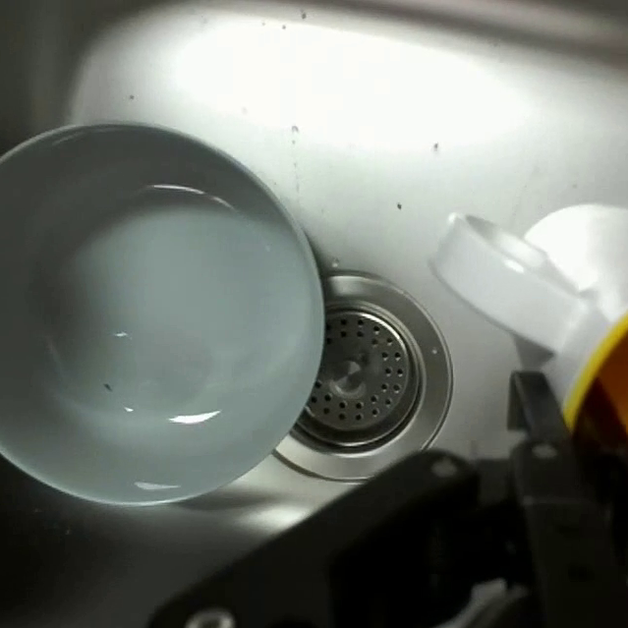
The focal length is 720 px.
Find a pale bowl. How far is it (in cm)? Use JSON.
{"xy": [126, 314], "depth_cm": 39.5}
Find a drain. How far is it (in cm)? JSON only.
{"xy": [368, 378], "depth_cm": 40.3}
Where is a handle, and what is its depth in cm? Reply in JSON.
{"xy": [509, 280], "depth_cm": 16.9}
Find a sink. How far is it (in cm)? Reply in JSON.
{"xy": [386, 227], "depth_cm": 38.7}
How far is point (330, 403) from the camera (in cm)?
40.7
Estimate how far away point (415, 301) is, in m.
0.393
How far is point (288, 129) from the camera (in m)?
0.379
